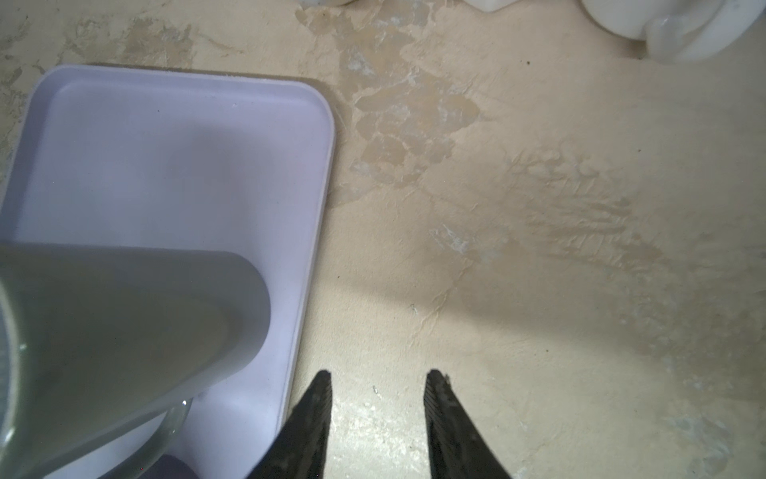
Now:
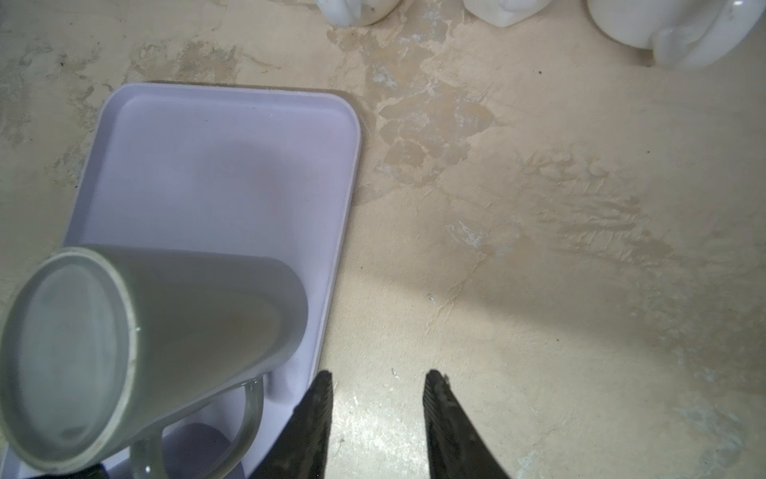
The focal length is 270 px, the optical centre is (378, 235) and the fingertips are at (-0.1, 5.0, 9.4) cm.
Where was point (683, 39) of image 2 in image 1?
[678, 29]
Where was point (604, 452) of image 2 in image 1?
[594, 465]
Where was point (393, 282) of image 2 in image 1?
[374, 292]
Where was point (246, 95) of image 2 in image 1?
[203, 82]
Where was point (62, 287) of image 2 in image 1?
out of view
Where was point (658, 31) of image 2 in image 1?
[651, 21]
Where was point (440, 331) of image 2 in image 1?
[424, 344]
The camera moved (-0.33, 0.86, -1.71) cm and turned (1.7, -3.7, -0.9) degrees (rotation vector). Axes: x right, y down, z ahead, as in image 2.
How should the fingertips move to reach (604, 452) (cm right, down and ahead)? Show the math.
In image 1: (594, 465)
Lens distortion: small
Corrected for the turn = (594, 465) rotated by (-1.7, 3.7, 0.9) degrees = (627, 497)
Parallax in y = 497 − 452 = 45 px
Pixels from centre = 497 − 235 = 262 px
Depth = (focal length × move down − pixels from centre × move ahead) ÷ parallax = (270 × 0.86 − 262 × (-1.71)) ÷ 45 = (232.2 − (-448.02)) ÷ 45 = 680.22 ÷ 45 = 15.1 cm
Right of the camera ≈ 12.7 cm
Down from the camera ≈ 11.4 cm
Offset = (right, down, depth) − fingertips = (12.7, 11.4, 15.1) − (-0.1, 5.0, 9.4) = (12.8, 6.4, 5.7) cm
Would the fingertips close on that exact spot? no
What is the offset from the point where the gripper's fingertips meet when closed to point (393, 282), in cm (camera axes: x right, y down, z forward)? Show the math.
In image 1: (374, 292)
Lens distortion: small
Corrected for the turn = (374, 292) rotated by (-1.7, 3.7, 0.9) degrees = (391, 301)
Parallax in y = 301 − 282 = 19 px
Pixels from centre = 301 − 235 = 66 px
Depth = (focal length × move down − pixels from centre × move ahead) ÷ parallax = (270 × 0.86 − 66 × (-1.71)) ÷ 19 = (232.2 − (-112.86)) ÷ 19 = 345.06 ÷ 19 = 18.2 cm
Right of the camera ≈ 1.0 cm
Down from the camera ≈ 3.0 cm
Offset = (right, down, depth) − fingertips = (1.0, 3.0, 18.2) − (-0.1, 5.0, 9.4) = (1.1, -2.0, 8.8) cm
Would the fingertips close on that exact spot? no
